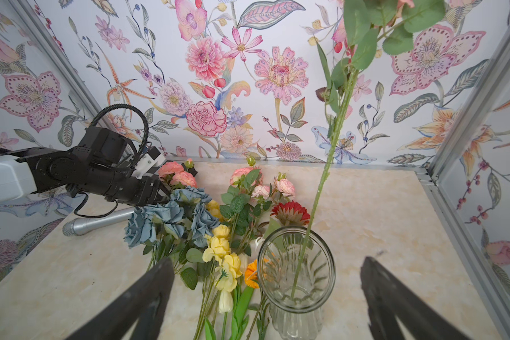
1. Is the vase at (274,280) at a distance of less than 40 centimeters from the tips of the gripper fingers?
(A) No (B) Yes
B
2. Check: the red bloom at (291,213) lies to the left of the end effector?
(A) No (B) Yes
A
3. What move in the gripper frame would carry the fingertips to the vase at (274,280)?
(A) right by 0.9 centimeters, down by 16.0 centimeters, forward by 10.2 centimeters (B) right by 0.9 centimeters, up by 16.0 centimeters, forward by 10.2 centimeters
A
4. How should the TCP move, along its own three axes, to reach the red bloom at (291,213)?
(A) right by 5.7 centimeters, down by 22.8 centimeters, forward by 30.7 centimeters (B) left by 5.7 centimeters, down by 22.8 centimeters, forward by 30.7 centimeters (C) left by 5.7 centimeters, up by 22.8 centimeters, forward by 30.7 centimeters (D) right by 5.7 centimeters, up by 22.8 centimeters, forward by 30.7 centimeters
A
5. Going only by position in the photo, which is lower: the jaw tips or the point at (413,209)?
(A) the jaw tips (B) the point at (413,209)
A
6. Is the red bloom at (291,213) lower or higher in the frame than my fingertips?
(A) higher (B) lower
A
